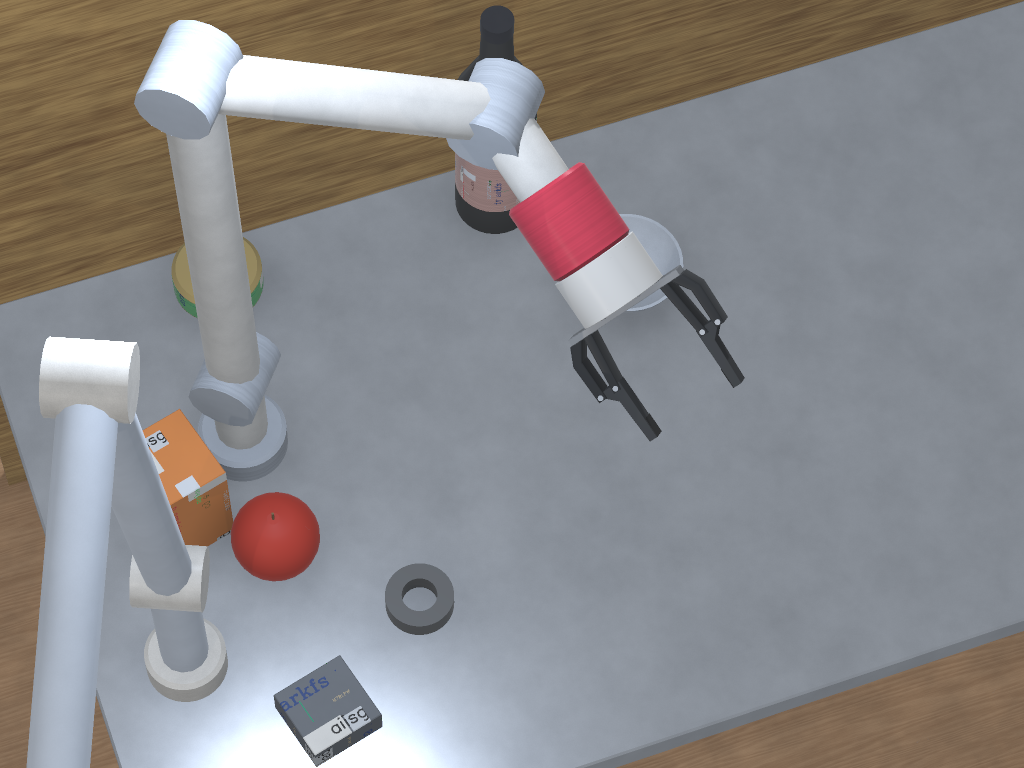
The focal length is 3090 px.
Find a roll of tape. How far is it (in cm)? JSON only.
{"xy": [416, 580], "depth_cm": 277.1}
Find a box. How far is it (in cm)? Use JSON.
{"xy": [328, 711], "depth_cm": 269.4}
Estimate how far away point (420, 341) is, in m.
2.91
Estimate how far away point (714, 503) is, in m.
2.83
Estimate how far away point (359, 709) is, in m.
2.69
